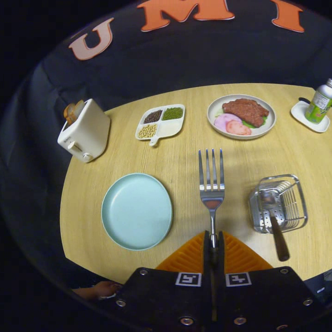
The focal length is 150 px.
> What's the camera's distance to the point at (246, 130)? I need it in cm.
36.4 cm
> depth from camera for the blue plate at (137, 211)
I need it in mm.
374 mm
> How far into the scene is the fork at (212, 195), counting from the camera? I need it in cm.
14.3 cm
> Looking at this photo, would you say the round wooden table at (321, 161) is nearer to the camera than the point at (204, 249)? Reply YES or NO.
NO
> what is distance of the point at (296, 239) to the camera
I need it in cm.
19.1 cm
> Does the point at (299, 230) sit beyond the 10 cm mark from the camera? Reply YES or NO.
YES
